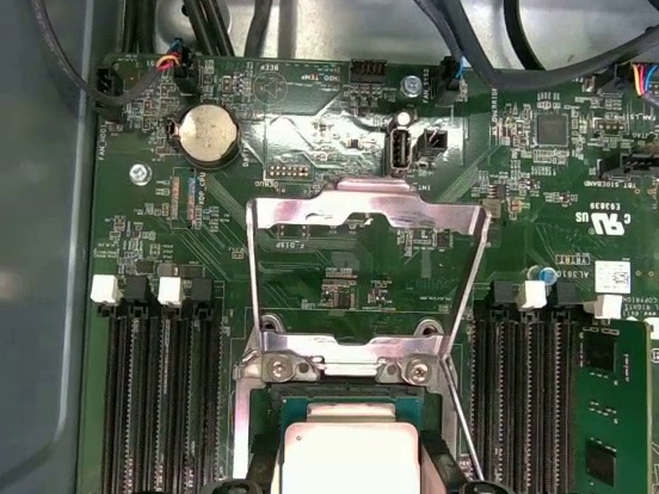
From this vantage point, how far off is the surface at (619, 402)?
142 mm.
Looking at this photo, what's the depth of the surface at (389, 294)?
165 mm.
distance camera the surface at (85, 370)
157 mm.
